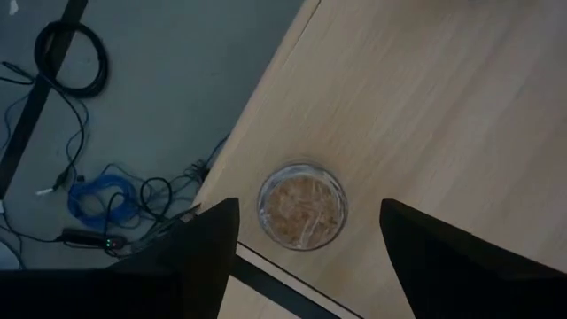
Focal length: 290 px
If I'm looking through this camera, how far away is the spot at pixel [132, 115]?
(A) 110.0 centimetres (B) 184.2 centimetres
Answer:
(A) 110.0 centimetres
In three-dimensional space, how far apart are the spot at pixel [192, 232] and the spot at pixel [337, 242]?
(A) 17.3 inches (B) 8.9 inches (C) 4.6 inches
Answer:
(C) 4.6 inches
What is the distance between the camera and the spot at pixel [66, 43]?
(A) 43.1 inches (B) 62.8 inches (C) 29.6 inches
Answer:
(A) 43.1 inches
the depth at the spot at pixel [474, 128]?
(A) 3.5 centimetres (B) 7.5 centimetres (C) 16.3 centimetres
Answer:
(C) 16.3 centimetres
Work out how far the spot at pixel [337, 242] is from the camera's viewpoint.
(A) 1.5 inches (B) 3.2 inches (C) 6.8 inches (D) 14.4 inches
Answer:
(C) 6.8 inches
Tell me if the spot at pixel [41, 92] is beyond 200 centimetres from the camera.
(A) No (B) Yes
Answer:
(A) No
